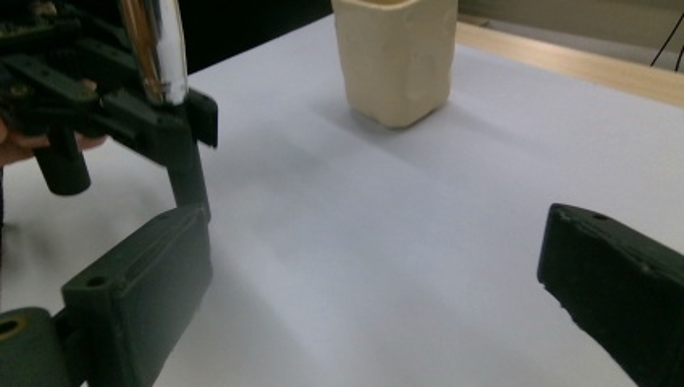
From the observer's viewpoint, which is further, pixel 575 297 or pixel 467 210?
pixel 467 210

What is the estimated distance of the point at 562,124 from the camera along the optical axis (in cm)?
29.2

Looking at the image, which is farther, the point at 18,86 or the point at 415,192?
the point at 415,192

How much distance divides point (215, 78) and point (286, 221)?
28.6cm

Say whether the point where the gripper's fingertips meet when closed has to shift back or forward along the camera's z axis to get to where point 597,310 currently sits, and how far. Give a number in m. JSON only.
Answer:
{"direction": "back", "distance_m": 0.037}

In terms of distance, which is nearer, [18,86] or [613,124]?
[18,86]

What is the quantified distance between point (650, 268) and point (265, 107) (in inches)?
14.35

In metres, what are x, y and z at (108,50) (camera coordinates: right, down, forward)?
(-0.121, -0.074, 0.180)

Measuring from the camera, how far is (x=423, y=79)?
29.0cm

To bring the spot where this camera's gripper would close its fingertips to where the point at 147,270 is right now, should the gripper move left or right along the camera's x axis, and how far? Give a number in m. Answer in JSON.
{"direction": "left", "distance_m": 0.044}

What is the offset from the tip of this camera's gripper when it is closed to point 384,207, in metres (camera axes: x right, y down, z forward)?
(0.023, 0.004, 0.145)

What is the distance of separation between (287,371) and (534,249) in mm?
162

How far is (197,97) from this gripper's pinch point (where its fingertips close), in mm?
104

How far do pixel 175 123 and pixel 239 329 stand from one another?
0.413ft

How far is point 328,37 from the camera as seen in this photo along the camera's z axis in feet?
1.622

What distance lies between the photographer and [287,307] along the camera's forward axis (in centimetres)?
21.2

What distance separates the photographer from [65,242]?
28.1 centimetres

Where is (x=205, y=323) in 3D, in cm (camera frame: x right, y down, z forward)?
(-8.2, 7.9, 21.2)

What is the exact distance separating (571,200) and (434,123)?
0.129 meters

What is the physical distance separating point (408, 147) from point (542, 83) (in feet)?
0.521

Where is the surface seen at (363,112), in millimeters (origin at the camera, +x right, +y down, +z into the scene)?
(21, -77, 333)

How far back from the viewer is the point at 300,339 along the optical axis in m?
0.197

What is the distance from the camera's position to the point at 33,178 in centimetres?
35.5

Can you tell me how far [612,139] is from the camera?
272 millimetres

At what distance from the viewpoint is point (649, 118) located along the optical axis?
28.2 cm

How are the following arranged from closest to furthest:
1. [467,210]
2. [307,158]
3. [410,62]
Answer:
1. [467,210]
2. [410,62]
3. [307,158]

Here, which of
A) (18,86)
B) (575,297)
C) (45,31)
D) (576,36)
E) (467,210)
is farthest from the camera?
(576,36)
